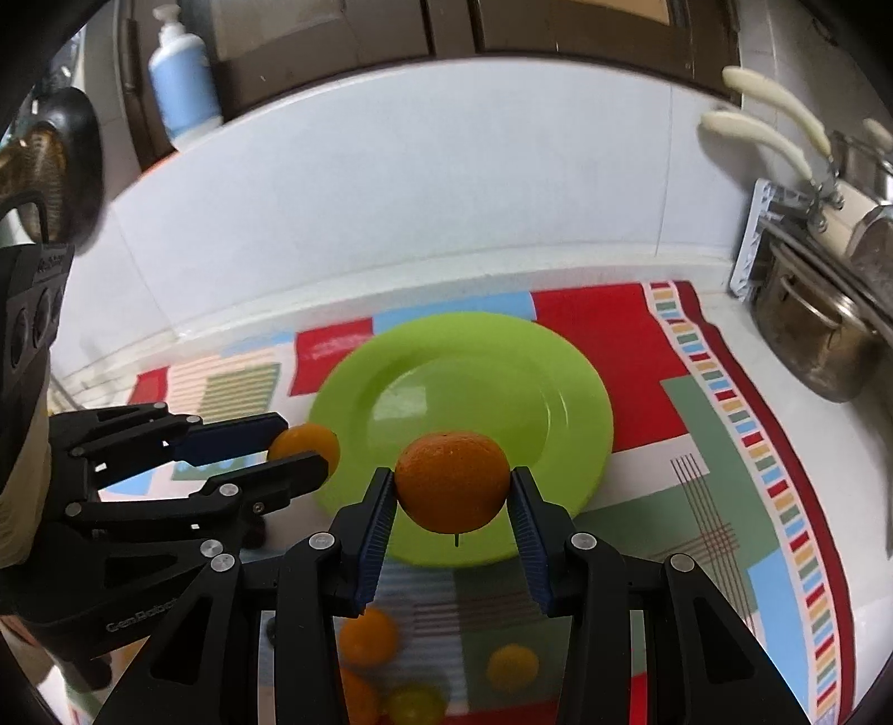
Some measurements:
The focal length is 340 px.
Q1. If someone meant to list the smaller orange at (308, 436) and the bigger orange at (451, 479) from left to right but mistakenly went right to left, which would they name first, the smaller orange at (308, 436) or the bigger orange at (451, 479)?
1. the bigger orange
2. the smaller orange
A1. 1. the bigger orange

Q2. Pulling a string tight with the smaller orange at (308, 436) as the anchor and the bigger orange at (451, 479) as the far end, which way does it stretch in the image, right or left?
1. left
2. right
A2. 2. right

